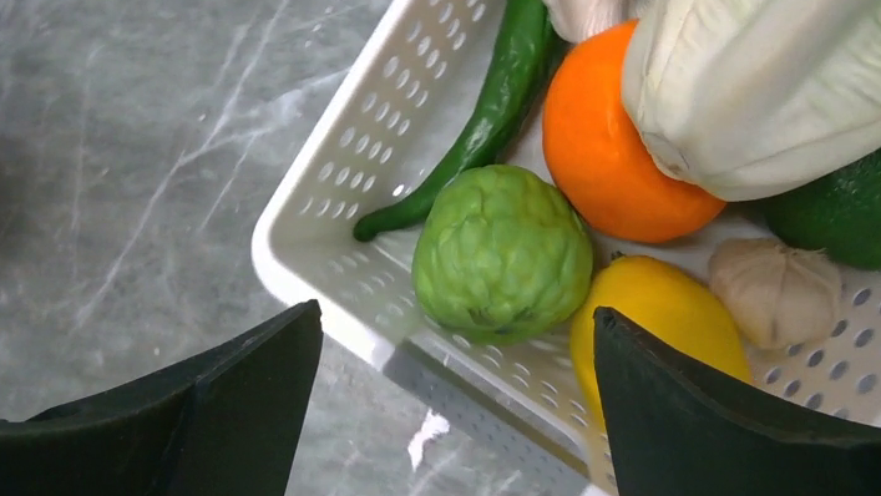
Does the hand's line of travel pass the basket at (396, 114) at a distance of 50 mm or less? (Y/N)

Y

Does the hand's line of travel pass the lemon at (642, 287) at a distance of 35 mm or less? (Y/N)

N

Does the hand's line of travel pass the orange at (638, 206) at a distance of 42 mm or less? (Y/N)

N

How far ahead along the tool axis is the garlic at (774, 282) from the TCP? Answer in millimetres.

42 mm

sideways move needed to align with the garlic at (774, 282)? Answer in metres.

0.121 m to the right

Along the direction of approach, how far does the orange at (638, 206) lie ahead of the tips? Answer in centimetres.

5.6 cm

